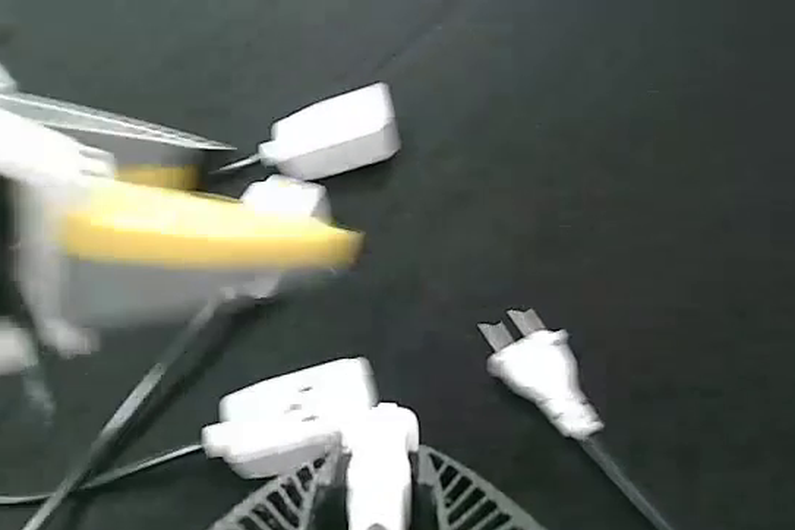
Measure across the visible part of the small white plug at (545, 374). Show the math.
Physical span ≈ 2.4 cm
Edges: (511, 388), (575, 363)
Apparent span = √((575 - 511)² + (388 - 363)²) = 69 px
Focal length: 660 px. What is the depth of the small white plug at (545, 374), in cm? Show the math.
Depth = focal length × physical span / apparent span = 660 × 2.4 / 69 = 23.0 cm
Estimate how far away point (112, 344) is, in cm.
26.4
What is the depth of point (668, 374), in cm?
22.6
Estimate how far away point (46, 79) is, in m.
0.363
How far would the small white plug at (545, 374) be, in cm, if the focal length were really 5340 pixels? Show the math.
Depth = focal length × physical span / apparent span = 5340 × 2.4 / 69 = 185.7 cm
